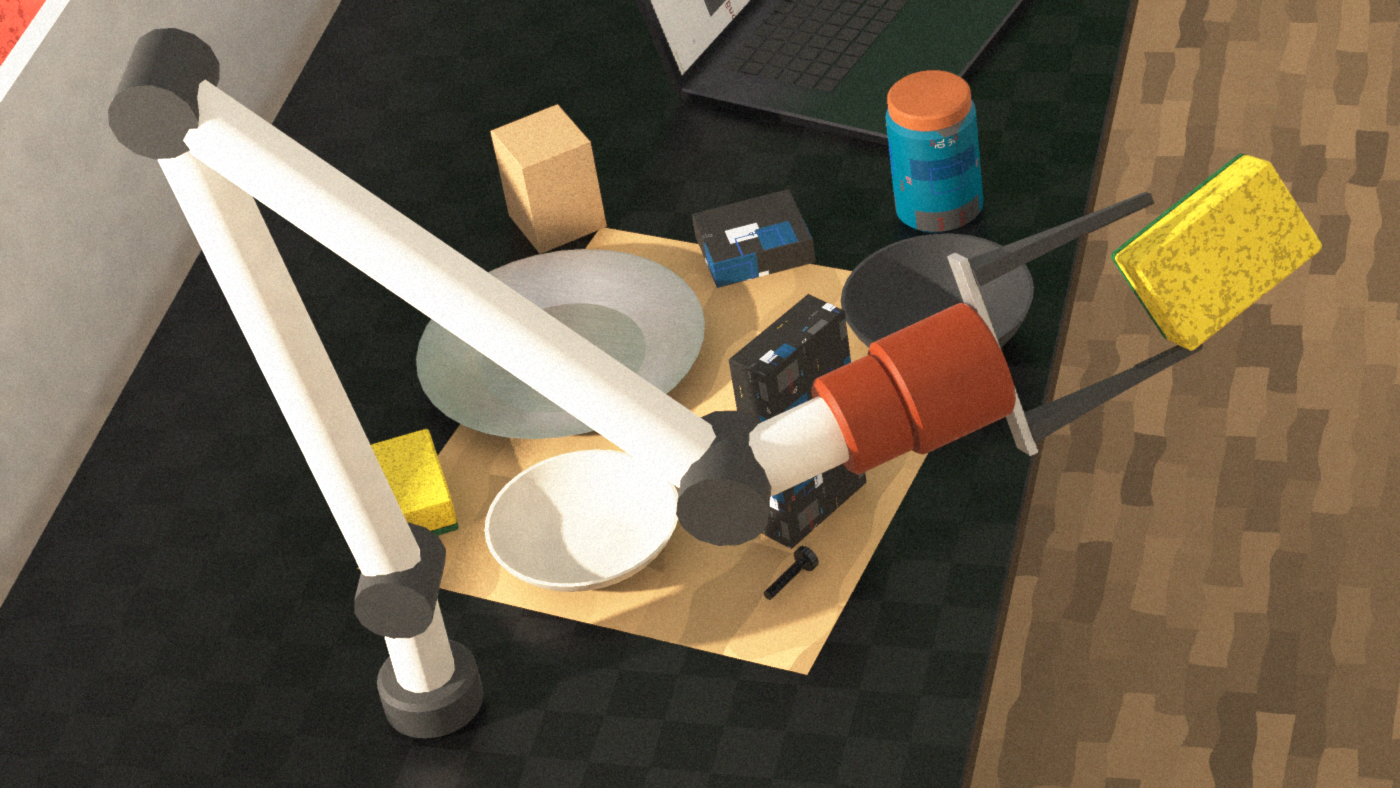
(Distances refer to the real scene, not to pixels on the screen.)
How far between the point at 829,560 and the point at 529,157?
481 millimetres

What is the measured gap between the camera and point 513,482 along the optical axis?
7.195 ft

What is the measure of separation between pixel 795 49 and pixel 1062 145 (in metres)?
0.279

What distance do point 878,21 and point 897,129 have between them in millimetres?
304

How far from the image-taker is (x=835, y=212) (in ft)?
8.023

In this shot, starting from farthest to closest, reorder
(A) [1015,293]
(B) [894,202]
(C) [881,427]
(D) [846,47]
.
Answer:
(D) [846,47] > (B) [894,202] > (A) [1015,293] > (C) [881,427]

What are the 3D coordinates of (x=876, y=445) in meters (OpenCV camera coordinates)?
(0.103, 0.030, 1.695)

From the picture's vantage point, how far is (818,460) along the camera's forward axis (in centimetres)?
169.8

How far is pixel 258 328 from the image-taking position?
1.825m

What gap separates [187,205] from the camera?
176.7 centimetres

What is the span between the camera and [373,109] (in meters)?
2.651

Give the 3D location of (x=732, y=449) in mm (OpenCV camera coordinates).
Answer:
(19, 32, 1686)

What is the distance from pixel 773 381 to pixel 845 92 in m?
0.574

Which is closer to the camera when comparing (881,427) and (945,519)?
(881,427)

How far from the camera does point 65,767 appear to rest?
2076 millimetres

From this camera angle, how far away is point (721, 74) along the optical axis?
259.9 cm

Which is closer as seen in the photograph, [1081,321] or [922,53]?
[922,53]
